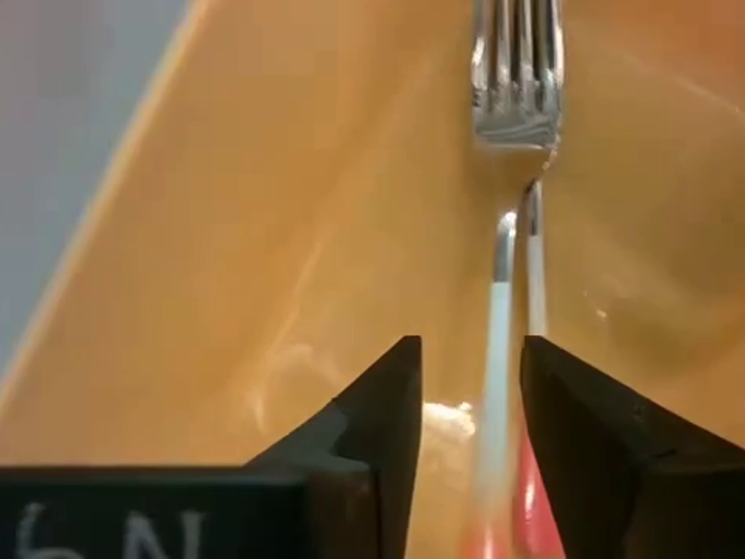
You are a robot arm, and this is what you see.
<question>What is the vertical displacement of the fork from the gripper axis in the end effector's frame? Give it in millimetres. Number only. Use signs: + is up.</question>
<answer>64</answer>
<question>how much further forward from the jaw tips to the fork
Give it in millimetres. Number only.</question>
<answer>56</answer>
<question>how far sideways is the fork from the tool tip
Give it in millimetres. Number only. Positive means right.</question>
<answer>13</answer>
